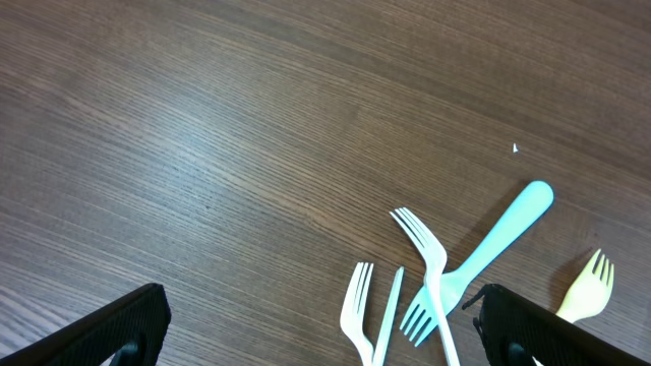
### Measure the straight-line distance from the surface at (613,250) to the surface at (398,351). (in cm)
roughly 18.7 centimetres

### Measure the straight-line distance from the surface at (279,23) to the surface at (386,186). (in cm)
roughly 16.0 centimetres

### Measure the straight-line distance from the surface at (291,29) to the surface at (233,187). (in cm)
roughly 13.9 centimetres

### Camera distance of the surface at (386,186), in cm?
roughly 25.0 centimetres

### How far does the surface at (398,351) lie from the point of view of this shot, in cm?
roughly 22.6 centimetres

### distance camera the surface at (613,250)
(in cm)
roughly 25.3 centimetres

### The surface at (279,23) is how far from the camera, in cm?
roughly 27.2 centimetres

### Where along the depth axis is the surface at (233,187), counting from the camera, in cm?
roughly 24.0 centimetres

